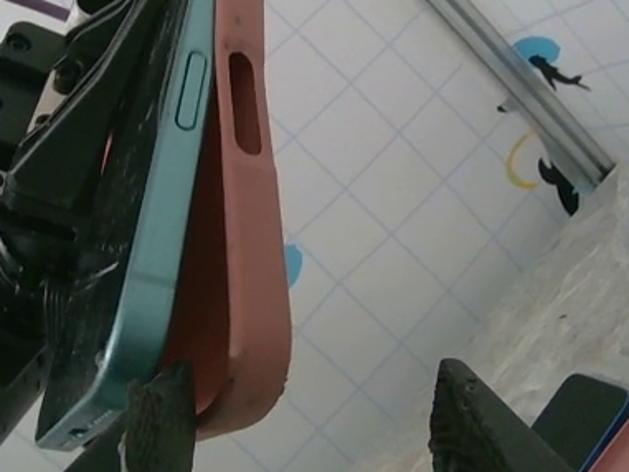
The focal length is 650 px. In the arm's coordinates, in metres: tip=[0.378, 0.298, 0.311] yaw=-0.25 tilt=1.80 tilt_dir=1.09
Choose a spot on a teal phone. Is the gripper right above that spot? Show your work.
Teal phone: pixel (122, 289)
Spot straight below the gripper: (317, 395)
Error right in the picture ≈ -0.014 m
Error up in the picture ≈ 0.011 m
Picture right, in the arm's axes = (cos(yaw), sin(yaw)) = (cos(-0.25), sin(-0.25)) = (0.969, -0.247)
Picture up, in the arm's axes = (-sin(yaw), cos(yaw)) = (0.247, 0.969)
Move = error right × picture right + error up × picture up = -0.014 × (0.969, -0.247) + 0.011 × (0.247, 0.969) = (-0.011, 0.014) m
Target = tip + move = (0.378, 0.298) + (-0.011, 0.014) = (0.367, 0.312) m
Length of the move = √((-0.011)² + 0.014²) = 0.018 m
Lined up (within 0.02 m)? 0.018 < 0.02, so yes
